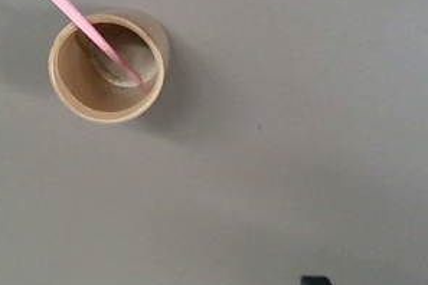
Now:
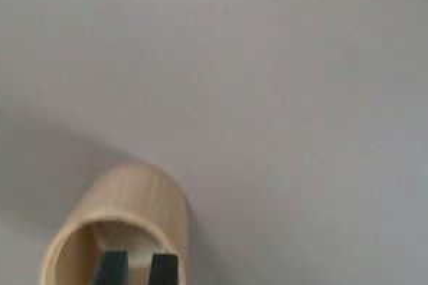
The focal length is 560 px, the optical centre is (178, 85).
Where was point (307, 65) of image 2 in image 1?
out of view
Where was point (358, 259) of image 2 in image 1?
[284, 29]
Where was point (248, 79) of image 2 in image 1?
out of view
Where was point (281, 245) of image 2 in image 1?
[220, 40]
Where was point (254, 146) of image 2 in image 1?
out of view
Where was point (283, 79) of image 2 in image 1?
out of view
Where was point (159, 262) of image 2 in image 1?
on the gripper
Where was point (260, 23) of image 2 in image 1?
out of view
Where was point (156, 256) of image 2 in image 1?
on the gripper
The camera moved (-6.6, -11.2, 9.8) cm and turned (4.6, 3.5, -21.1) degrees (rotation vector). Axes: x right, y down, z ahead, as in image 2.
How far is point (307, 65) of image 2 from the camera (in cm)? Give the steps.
In image 1: out of view, so can't triangulate
Depth by eye ≈ 41.1 cm
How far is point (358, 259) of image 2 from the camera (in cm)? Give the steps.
In image 1: (284, 29)
Lens distortion: small
Corrected for the turn = (284, 29) rotated by (-4.6, -3.5, 21.1) degrees = (254, 109)
Parallax in y = 109 - 259 = -150 px
Pixels from centre = 109 - 85 = 24 px
Depth = (focal length · move down - pixels from centre · move ahead) / parallax = (560 · (-11.2) - 24 · 9.8) / (-150) = (-6272 - 235.2) / (-150) = -6507.2 / (-150) = 43.4 cm
